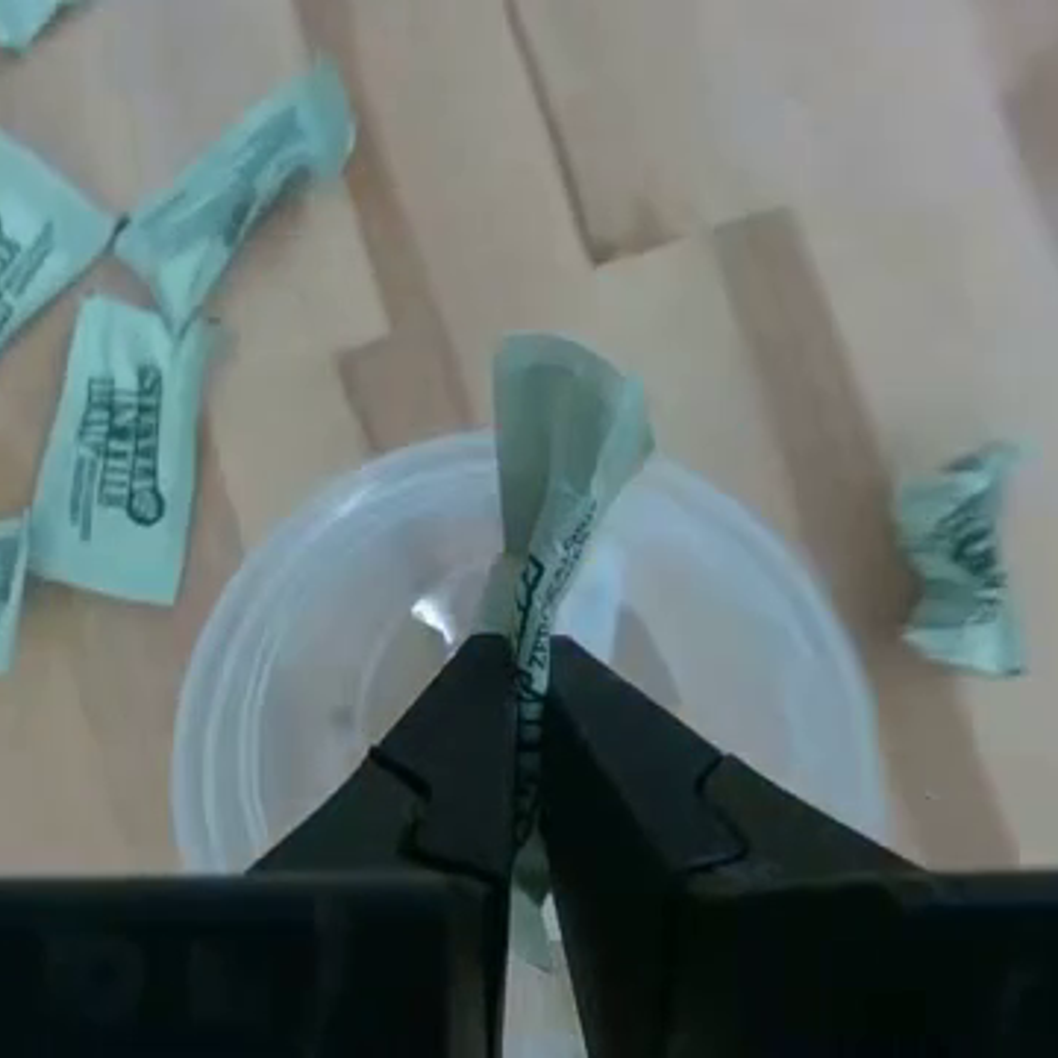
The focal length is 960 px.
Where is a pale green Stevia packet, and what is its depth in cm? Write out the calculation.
Position in the image: (113, 512)
Opposite edges: (97, 590), (152, 317)
Span in the image = sqrt((152 - 97)^2 + (590 - 317)^2) = 278 px
Physical span ≈ 6.0 cm
Depth = focal length * physical span / span in the image = 960 * 6.0 / 278 = 20.7 cm
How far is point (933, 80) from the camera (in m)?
0.19
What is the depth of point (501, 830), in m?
0.07
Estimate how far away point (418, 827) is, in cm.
6.4
